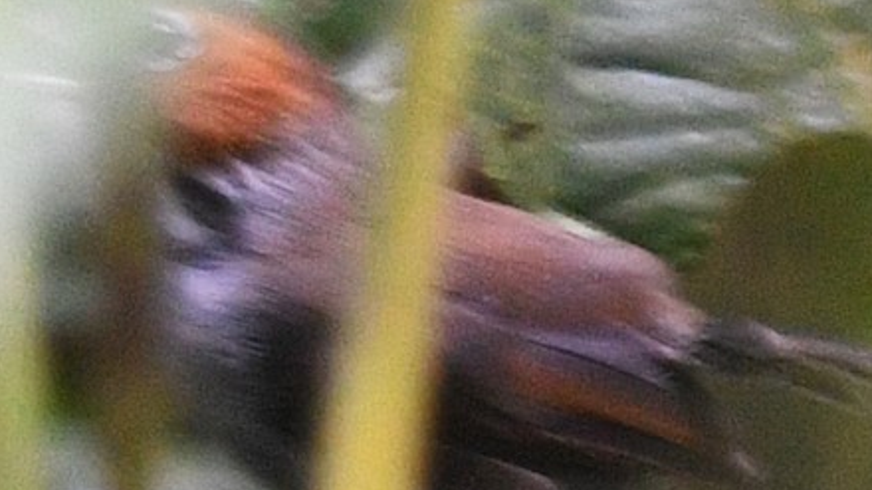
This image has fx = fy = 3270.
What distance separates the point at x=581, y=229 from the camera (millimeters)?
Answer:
387 millimeters.
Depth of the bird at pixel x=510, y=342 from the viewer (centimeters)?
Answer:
37.4 centimeters.
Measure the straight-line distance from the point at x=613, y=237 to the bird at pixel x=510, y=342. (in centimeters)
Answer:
2.5 centimeters.
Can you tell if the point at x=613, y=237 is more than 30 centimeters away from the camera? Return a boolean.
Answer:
True
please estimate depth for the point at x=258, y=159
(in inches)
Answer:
15.5 inches.
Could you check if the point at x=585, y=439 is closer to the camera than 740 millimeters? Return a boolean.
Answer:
True
